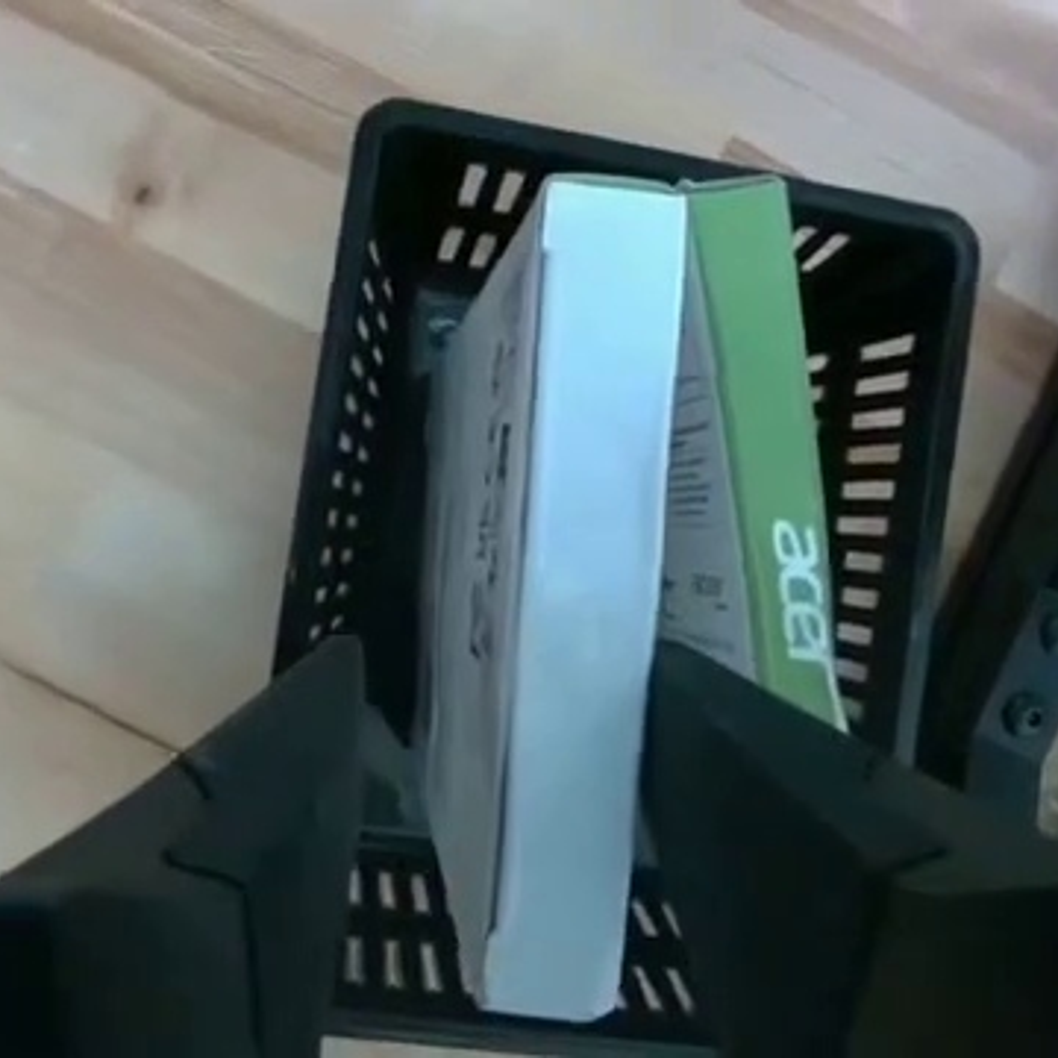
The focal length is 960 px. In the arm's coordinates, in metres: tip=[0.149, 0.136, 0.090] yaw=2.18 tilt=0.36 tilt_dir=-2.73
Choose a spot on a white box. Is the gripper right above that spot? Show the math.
White box: pixel (553, 559)
Where the gripper would land: (514, 688)
Gap right in the picture ~ 0.002 m
Gap up in the picture ~ 0.015 m
Picture right, in the arm's axes = (cos(yaw), sin(yaw)) = (cos(2.18), sin(2.18)) = (-0.572, 0.820)
Picture up, in the arm's axes = (-sin(yaw), cos(yaw)) = (-0.820, -0.572)
Move = gap right * picture right + gap up * picture up = 0.002 * (-0.572, 0.820) + 0.015 * (-0.820, -0.572) = (-0.013, -0.007) m
New position = tip + move = (0.149, 0.136) + (-0.013, -0.007) = (0.136, 0.129) m
Distance to move = sqrt((-0.013)**2 + (-0.007)**2) = 0.015 m
Lined up (within 0.02 m)? 0.015 < 0.02, so yes
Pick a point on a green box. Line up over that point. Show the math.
Green box: pixel (759, 442)
Where the gripper would land: (514, 688)
Gap right in the picture ~ 0.036 m
Gap up in the picture ~ 0.029 m
Picture right, in the arm's axes = (cos(yaw), sin(yaw)) = (cos(2.18), sin(2.18)) = (-0.572, 0.820)
Picture up, in the arm's axes = (-sin(yaw), cos(yaw)) = (-0.820, -0.572)
Move = gap right * picture right + gap up * picture up = 0.036 * (-0.572, 0.820) + 0.029 * (-0.820, -0.572) = (-0.044, 0.013) m
New position = tip + move = (0.149, 0.136) + (-0.044, 0.013) = (0.105, 0.149) m
Distance to move = sqrt((-0.044)**2 + 0.013**2) = 0.046 m
Already lined up (within 0.02 m)? 0.046 >= 0.02, so no
